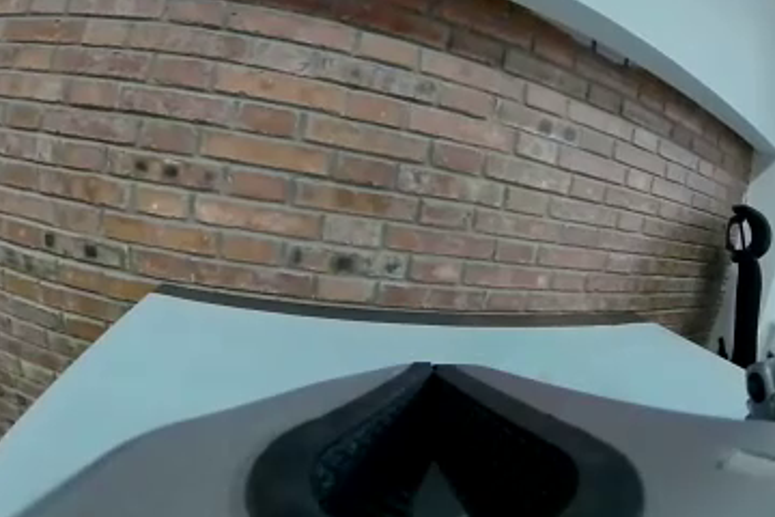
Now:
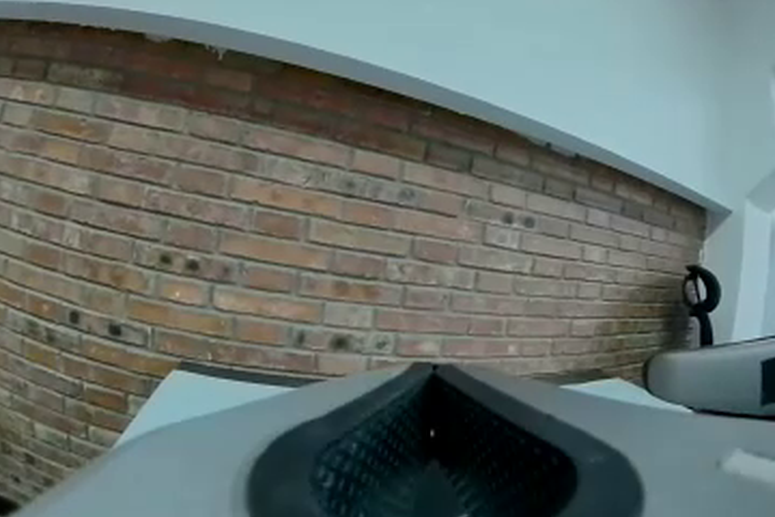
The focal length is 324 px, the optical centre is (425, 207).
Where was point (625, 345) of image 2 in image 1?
[661, 288]
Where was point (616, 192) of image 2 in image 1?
[666, 113]
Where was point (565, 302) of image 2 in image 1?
[603, 232]
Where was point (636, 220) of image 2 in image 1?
[684, 149]
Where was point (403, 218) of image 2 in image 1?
[420, 117]
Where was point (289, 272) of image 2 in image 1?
[282, 177]
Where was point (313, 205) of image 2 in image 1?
[310, 97]
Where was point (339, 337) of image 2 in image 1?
[341, 256]
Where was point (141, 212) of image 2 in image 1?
[114, 113]
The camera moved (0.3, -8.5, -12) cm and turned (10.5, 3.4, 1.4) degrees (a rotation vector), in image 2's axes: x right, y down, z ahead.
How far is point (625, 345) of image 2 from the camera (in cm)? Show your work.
Match in image 1: (661, 288)
Lens distortion: too large to triangulate
Depth ~ 99.6 cm
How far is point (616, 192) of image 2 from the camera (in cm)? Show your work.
Match in image 1: (666, 113)
Lens distortion: too large to triangulate
Depth ~ 99.5 cm
